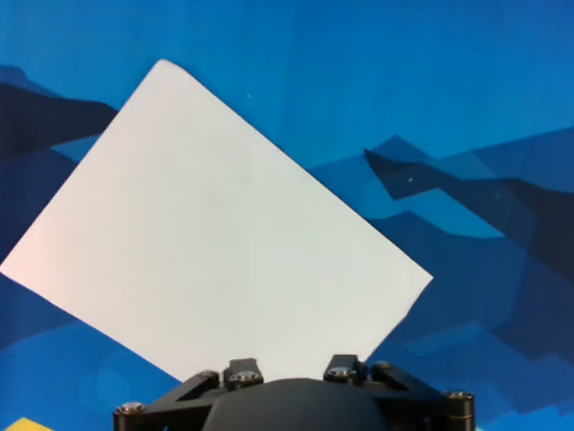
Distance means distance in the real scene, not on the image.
As the crow flies, pixel 432,371 to pixel 104,340 is 30.2 centimetres.
Pixel 140,77 appears at a camera distance of 41.4 centimetres.
Looking through the camera, pixel 104,340 is about 46.0 centimetres away.
The distance between the lens and pixel 132,111 is 41.9 centimetres.
